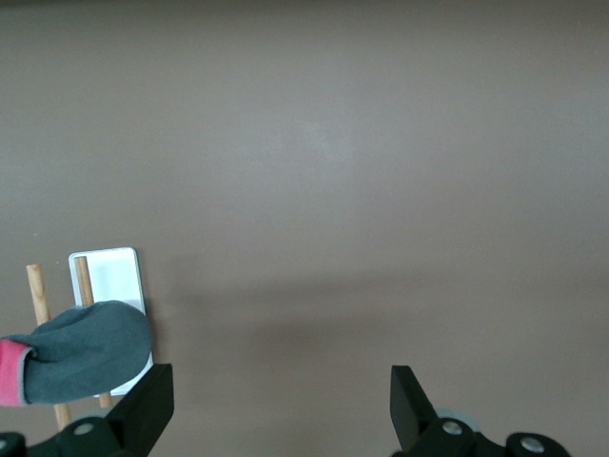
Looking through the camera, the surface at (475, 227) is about 0.575 meters away.
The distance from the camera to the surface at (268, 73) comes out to 0.559 meters.
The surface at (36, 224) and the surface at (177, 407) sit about 0.376 meters from each other.
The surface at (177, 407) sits 0.610 meters from the camera.
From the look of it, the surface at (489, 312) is 0.587 meters from the camera.
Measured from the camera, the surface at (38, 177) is 0.580 meters away.
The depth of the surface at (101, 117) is 0.570 meters.
